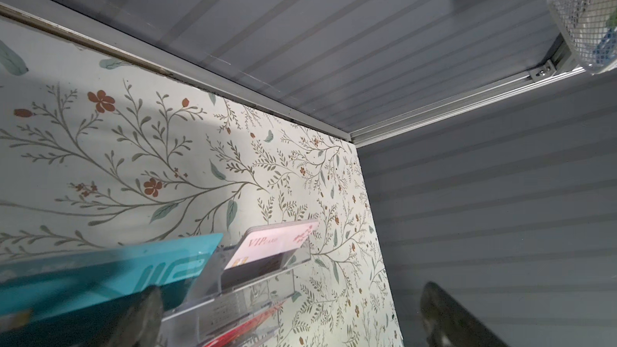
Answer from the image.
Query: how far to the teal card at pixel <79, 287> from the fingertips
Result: 7.1 centimeters
